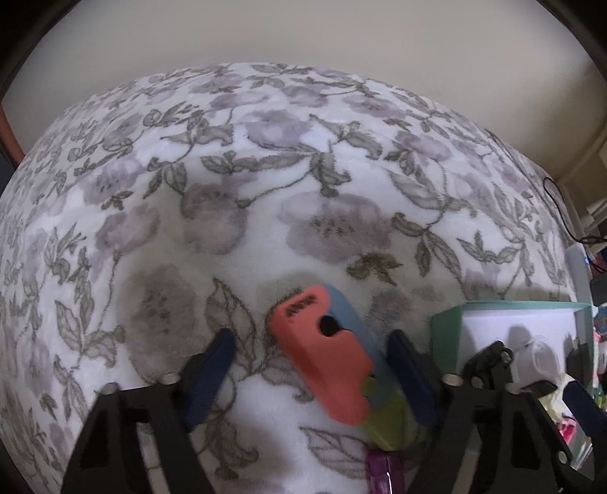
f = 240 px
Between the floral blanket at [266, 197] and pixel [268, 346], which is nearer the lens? pixel [268, 346]
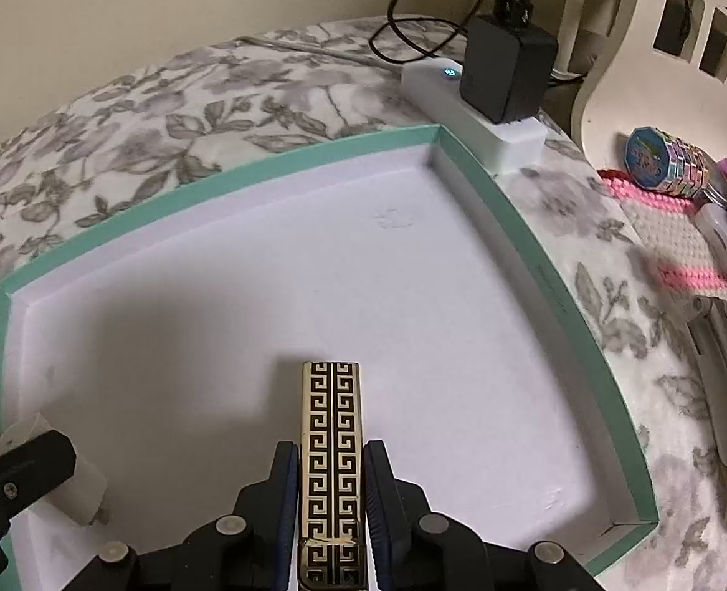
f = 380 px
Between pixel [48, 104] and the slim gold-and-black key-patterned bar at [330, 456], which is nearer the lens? the slim gold-and-black key-patterned bar at [330, 456]
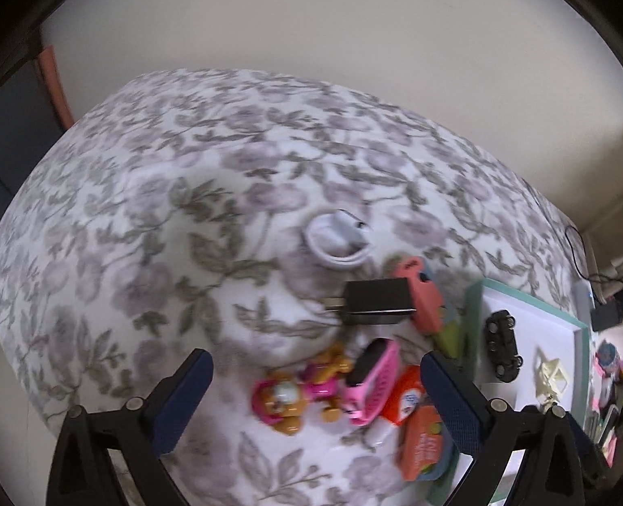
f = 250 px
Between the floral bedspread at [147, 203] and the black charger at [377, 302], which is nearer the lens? the black charger
